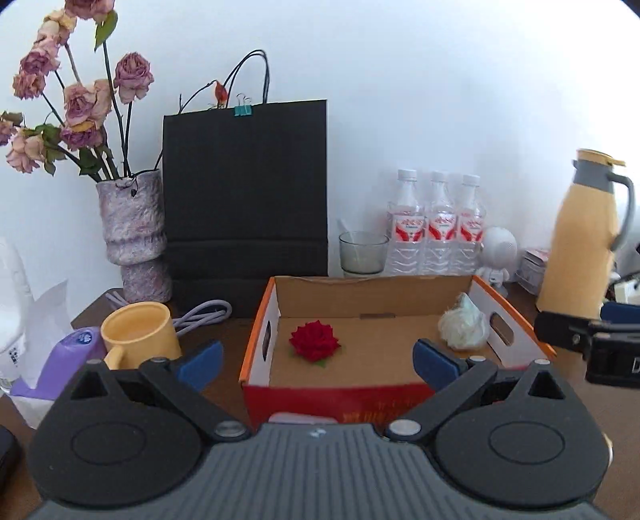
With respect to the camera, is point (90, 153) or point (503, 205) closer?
point (90, 153)

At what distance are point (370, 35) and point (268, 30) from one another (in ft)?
0.590

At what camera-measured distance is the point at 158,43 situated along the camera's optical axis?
39.1 centimetres

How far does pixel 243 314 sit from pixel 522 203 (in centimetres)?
59.5

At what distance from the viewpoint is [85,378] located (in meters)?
0.068

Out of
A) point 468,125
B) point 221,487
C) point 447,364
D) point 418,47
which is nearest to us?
point 221,487

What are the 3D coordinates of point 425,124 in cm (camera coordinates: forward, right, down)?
(46.7, 19.1, -25.7)

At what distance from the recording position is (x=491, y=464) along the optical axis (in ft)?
0.137

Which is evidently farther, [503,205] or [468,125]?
[503,205]

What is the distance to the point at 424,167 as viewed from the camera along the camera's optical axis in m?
0.497

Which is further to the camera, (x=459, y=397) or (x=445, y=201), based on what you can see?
(x=445, y=201)

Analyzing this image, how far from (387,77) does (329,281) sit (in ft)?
1.207

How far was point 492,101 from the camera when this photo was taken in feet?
1.453

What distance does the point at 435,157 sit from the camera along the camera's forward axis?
48.9 cm

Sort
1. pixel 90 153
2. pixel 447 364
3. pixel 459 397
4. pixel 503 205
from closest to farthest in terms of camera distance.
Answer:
pixel 459 397
pixel 447 364
pixel 90 153
pixel 503 205

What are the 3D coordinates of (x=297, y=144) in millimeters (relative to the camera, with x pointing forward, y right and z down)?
(378, -28, -166)

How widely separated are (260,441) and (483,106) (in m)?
0.619

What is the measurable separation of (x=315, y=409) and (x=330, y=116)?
443 mm

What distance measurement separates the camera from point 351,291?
0.444 meters

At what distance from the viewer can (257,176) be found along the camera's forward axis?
1.303 ft

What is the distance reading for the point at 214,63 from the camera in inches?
16.50

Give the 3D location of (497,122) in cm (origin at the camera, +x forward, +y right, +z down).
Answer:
(45.8, 35.0, -28.5)

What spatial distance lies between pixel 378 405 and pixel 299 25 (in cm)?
57.7
